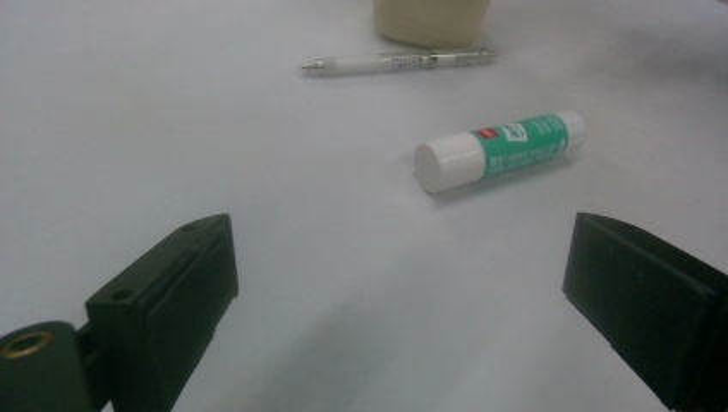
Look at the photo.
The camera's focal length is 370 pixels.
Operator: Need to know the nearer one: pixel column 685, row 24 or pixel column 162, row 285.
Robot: pixel column 162, row 285
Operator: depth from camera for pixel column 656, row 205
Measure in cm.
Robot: 20.3
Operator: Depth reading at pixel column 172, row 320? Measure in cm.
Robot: 6.3
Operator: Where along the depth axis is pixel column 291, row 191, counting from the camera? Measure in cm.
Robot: 18.4
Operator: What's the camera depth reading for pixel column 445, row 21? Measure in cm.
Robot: 26.0
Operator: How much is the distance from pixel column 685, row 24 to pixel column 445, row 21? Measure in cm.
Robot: 29.1
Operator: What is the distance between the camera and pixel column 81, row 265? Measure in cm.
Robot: 14.9
